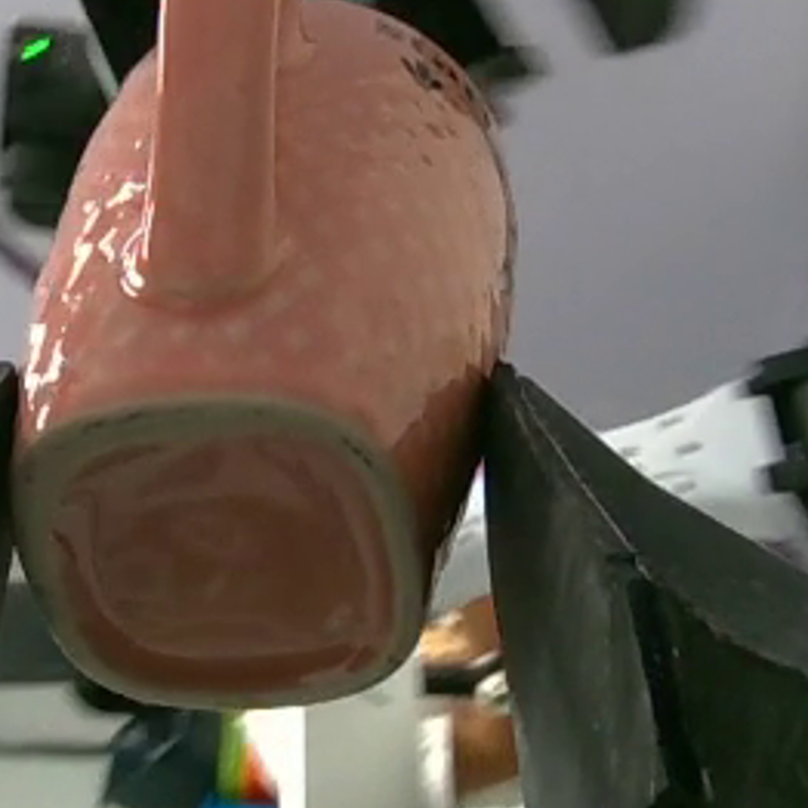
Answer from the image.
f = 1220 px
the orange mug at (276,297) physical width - 6 cm
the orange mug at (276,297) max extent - 9 cm
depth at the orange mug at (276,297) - 12 cm
